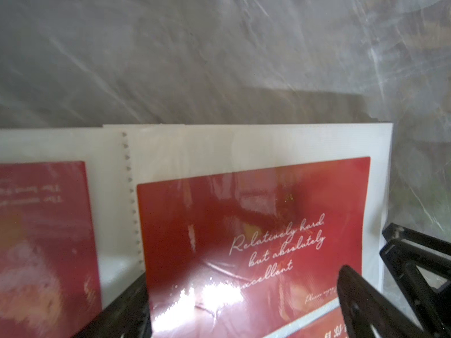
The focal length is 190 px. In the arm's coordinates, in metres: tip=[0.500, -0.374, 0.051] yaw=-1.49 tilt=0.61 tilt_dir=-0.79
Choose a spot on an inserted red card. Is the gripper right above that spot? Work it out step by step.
Inserted red card: at (251, 237)
Where the gripper would land: (237, 263)
Error right in the picture ≈ 0.009 m
Error up in the picture ≈ 0.013 m
Picture right, in the arm's axes = (cos(yaw), sin(yaw)) = (cos(-1.49), sin(-1.49)) = (0.081, -0.997)
Picture up, in the arm's axes = (-sin(yaw), cos(yaw)) = (0.997, 0.081)
Move = error right × picture right + error up × picture up = 0.009 × (0.081, -0.997) + 0.013 × (0.997, 0.081) = (0.014, -0.008) m
Goal = tip + move = (0.500, -0.374) + (0.014, -0.008) = (0.514, -0.382) m
Distance to move = √(0.014² + (-0.008)²) = 0.016 m
Lined up (within 0.02 m)? 0.016 < 0.02, so yes
